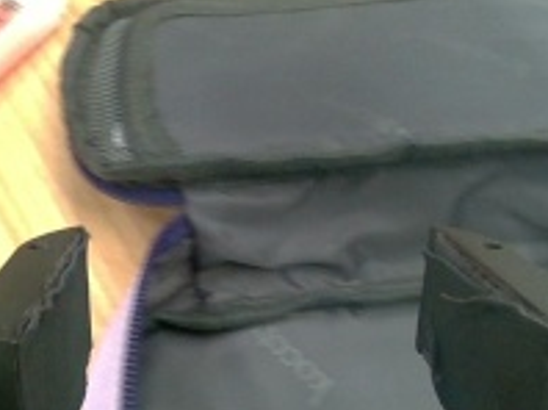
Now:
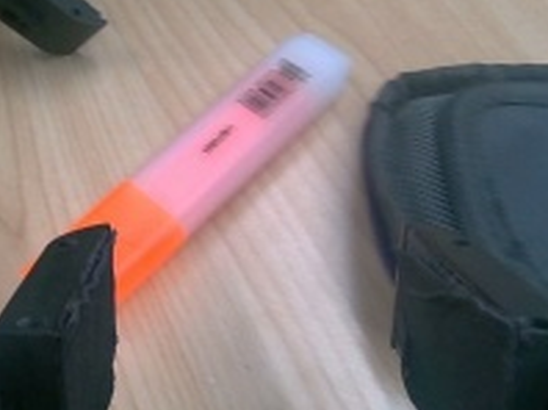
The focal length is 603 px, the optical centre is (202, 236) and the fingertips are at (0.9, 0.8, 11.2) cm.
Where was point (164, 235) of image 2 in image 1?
out of view
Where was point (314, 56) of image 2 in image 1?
out of view
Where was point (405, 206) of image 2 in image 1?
[83, 100]
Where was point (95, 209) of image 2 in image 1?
out of view
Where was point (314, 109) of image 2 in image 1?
[34, 35]
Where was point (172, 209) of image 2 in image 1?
out of view
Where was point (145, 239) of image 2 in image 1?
out of view
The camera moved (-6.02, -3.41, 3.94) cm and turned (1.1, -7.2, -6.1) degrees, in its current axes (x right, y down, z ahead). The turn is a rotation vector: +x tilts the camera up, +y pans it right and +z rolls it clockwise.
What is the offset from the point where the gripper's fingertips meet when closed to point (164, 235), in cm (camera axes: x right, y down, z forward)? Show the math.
Same point in image 1: out of view, so can't triangulate
Depth ≈ 16.3 cm
Right of the camera = (x - centre x) × depth / focal length = (164 - 202) × 16.3 / 603 = -1.0 cm
Down from the camera = (y - centre y) × depth / focal length = (235 - 236) × 16.3 / 603 = 0.0 cm
From the fingertips = (right, down, depth) - fingertips = (-1.0, 0.0, 16.3) - (0.9, 0.8, 11.2) = (-1.9, -0.8, 5.1) cm
Would closing now pinch that exact spot? no
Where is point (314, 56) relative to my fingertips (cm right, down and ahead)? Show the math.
Same point in image 1: out of view, so can't triangulate
Depth ≈ 18.8 cm
Right of the camera = (x - centre x) × depth / focal length = (314 - 202) × 18.8 / 603 = 3.5 cm
Down from the camera = (y - centre y) × depth / focal length = (56 - 236) × 18.8 / 603 = -5.6 cm
From the fingertips = (right, down, depth) - fingertips = (3.5, -5.6, 18.8) - (0.9, 0.8, 11.2) = (2.6, -6.4, 7.6) cm
Would closing now pinch that exact spot? no
